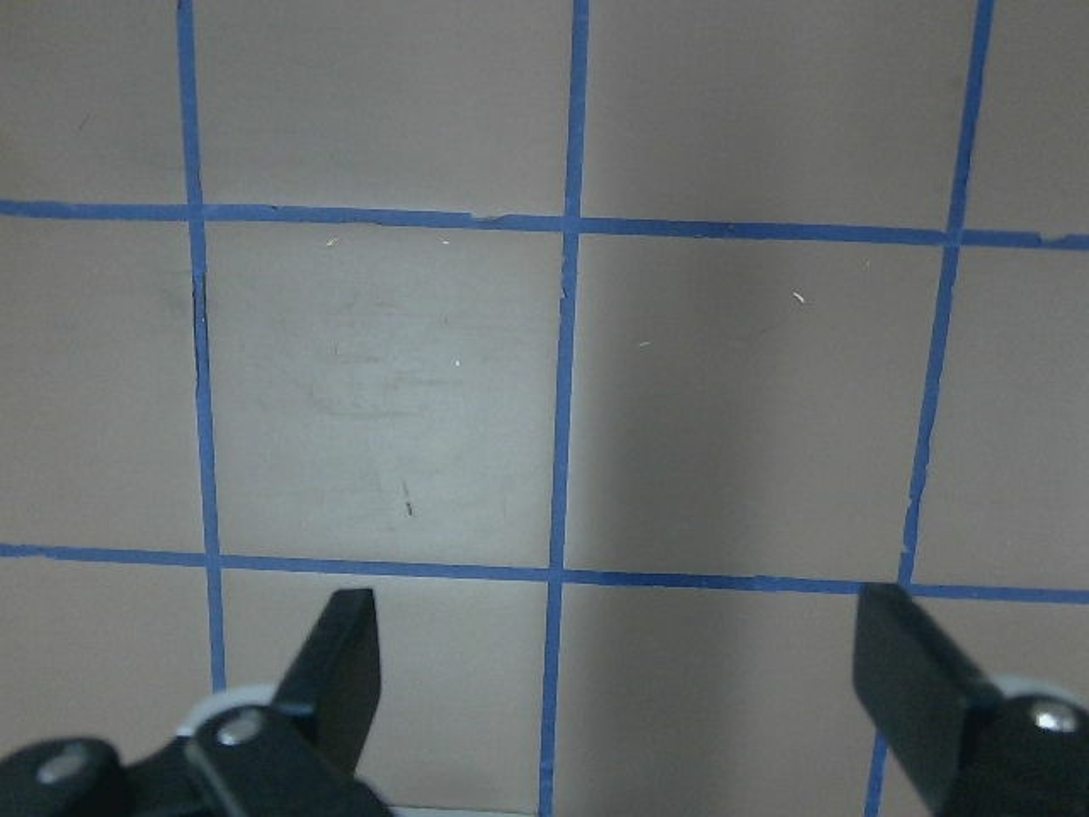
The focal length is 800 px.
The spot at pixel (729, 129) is 0.0 inches above the work surface.
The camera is 20.3 inches above the work surface.
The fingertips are 14.5 inches off the work surface.
